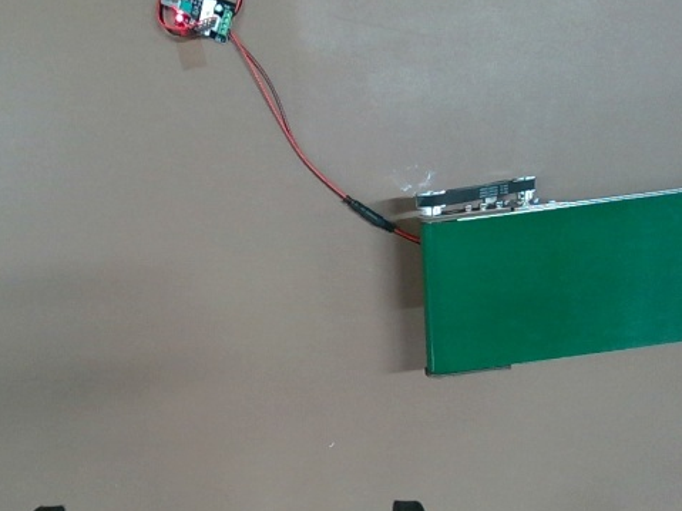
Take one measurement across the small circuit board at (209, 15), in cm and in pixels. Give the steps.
True size ≈ 4.8 cm
Edge pixels: (180, 5), (231, 24)
Apparent size = sqrt((231 - 180)^2 + (24 - 5)^2) = 54 px
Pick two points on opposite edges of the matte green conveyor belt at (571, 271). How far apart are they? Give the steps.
True size ≈ 14.7 cm
Edge pixels: (564, 203), (581, 353)
Apparent size = sqrt((581 - 564)^2 + (353 - 203)^2) = 151 px
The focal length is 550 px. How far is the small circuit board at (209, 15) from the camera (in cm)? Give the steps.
Distance from the camera = focal length * true size / apparent size = 550 * 4.8 / 54 = 48.9 cm
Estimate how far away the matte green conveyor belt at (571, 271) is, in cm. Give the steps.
Distance from the camera = focal length * true size / apparent size = 550 * 14.7 / 151 = 53.5 cm
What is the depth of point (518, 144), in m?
0.551
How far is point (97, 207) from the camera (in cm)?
54.8
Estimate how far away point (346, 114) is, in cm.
53.6
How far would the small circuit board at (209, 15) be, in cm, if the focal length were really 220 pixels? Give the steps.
Distance from the camera = focal length * true size / apparent size = 220 * 4.8 / 54 = 19.6 cm
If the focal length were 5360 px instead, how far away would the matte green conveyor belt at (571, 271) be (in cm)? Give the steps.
Distance from the camera = focal length * true size / apparent size = 5360 * 14.7 / 151 = 521.8 cm
